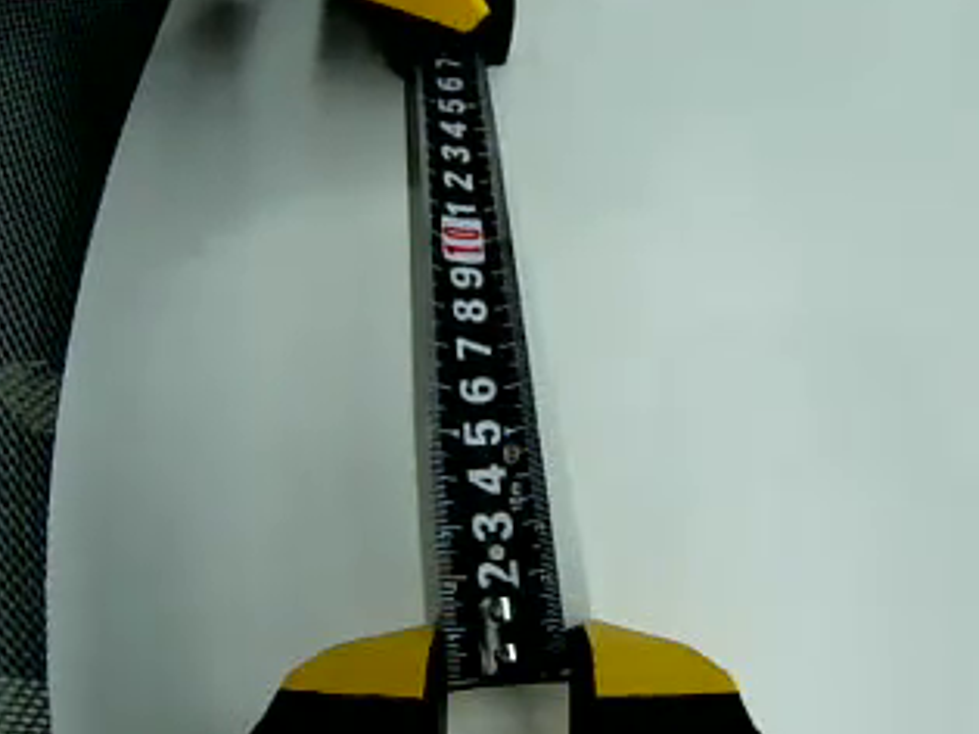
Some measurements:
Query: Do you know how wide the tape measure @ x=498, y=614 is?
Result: 2.2 cm
